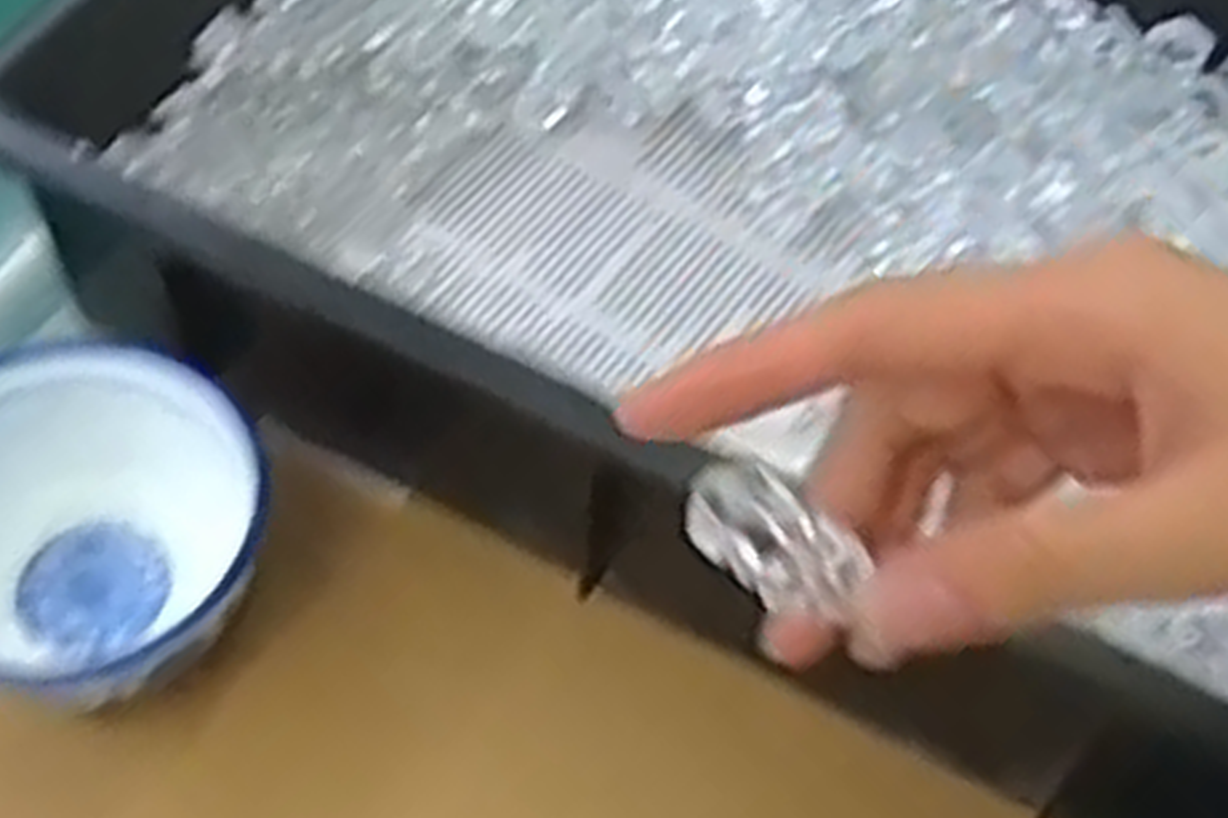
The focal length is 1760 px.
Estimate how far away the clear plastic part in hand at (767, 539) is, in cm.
29.2
